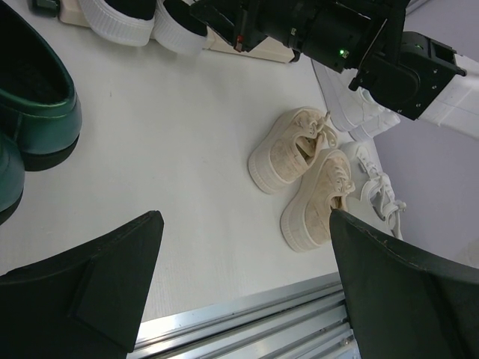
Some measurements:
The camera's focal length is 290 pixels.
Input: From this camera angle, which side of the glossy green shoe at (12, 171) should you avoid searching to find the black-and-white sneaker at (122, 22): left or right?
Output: Left
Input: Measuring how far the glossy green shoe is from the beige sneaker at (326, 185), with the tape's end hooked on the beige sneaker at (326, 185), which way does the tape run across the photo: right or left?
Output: Left
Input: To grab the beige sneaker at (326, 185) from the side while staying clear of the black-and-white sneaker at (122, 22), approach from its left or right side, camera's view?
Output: Right
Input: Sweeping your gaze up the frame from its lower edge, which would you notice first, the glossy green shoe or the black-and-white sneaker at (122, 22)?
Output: The glossy green shoe
